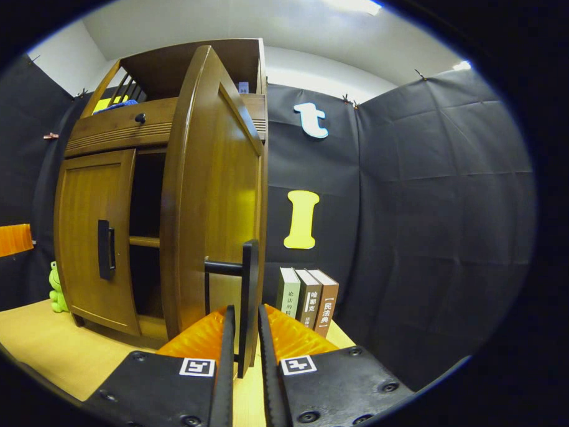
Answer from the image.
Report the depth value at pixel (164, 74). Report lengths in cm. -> It's 56.1 centimetres away.
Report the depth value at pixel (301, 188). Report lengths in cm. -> It's 99.1 centimetres away.
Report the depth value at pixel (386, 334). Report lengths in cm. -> It's 73.8 centimetres away.
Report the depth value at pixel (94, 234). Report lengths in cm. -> It's 29.0 centimetres away.
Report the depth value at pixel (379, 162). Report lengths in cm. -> It's 98.3 centimetres away.
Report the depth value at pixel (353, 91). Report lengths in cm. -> It's 139.6 centimetres away.
